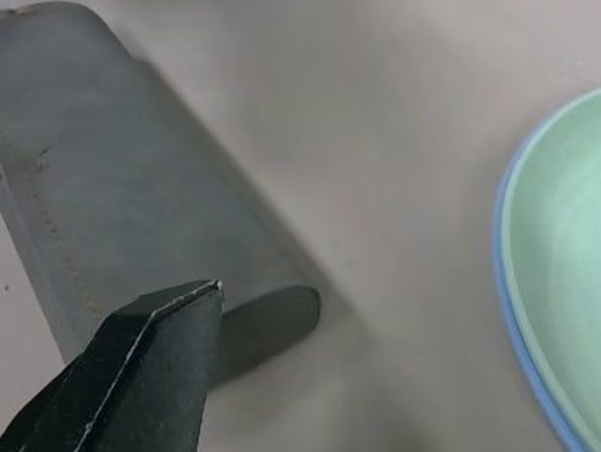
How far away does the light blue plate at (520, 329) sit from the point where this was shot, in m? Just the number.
0.133

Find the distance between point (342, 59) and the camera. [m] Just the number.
0.240

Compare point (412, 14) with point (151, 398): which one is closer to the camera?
point (151, 398)

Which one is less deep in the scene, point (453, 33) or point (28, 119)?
point (28, 119)

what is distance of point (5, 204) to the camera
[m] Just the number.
0.159

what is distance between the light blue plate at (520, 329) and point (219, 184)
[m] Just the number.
0.083

